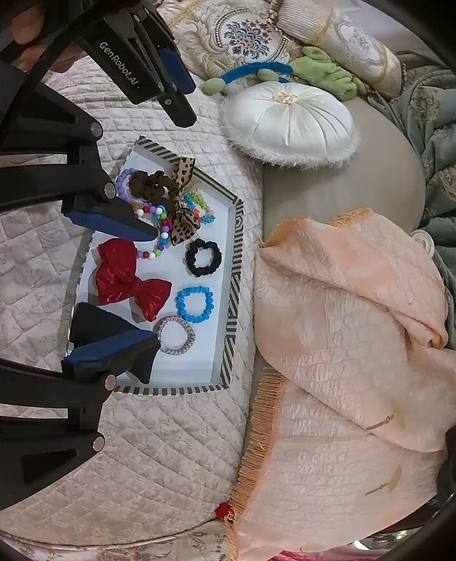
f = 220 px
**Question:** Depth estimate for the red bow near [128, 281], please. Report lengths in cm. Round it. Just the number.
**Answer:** 24

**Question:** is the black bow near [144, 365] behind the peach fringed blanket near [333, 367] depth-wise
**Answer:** No.

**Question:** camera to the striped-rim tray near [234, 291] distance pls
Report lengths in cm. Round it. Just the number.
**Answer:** 34

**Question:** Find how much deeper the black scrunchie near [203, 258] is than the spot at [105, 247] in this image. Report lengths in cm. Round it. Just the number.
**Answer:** 12

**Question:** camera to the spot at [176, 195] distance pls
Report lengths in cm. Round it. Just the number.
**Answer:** 30

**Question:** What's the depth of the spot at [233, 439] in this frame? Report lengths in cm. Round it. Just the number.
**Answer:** 34

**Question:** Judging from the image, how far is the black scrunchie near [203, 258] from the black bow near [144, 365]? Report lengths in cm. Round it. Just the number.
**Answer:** 19

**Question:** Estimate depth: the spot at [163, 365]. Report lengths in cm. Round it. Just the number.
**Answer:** 27

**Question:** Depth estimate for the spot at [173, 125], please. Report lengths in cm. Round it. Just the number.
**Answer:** 35

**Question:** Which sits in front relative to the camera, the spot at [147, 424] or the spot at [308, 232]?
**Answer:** spot at [147, 424]

